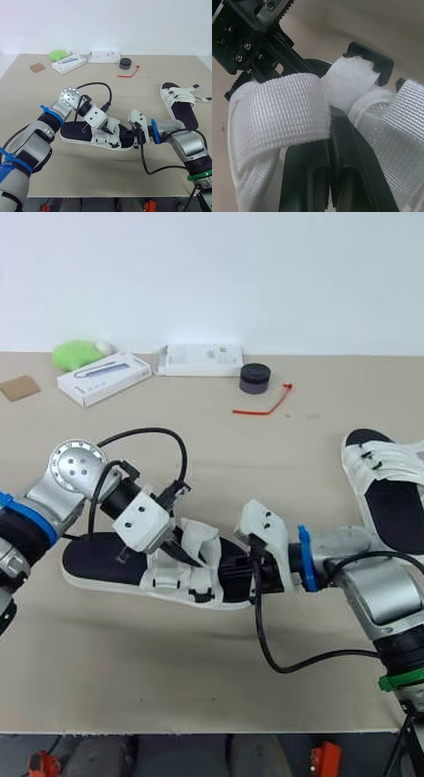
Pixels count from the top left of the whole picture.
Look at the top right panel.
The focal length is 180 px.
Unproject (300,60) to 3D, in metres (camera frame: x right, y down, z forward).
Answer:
(-0.012, -0.032, 0.122)

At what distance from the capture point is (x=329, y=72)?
102 mm

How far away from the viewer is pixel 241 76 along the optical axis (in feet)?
0.440

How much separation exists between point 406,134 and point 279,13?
0.097 metres

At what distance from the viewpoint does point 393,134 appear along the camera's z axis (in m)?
0.073

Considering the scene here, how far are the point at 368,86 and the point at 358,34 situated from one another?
3.33 inches

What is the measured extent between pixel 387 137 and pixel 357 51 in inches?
2.22

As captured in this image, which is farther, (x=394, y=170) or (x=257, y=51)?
(x=257, y=51)

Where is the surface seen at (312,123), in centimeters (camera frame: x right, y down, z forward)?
(-0.2, 0.6, 6.0)

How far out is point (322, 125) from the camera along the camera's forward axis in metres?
0.065

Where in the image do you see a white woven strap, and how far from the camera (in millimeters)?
(279, 105), 58 millimeters

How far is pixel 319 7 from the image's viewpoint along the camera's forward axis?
19.2 centimetres

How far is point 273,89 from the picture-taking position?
60 millimetres

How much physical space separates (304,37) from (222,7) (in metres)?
0.098

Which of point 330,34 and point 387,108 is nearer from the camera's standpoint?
point 387,108

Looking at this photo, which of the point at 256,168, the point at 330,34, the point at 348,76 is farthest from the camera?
the point at 330,34

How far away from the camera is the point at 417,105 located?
0.068 m

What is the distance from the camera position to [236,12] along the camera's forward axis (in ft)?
0.324
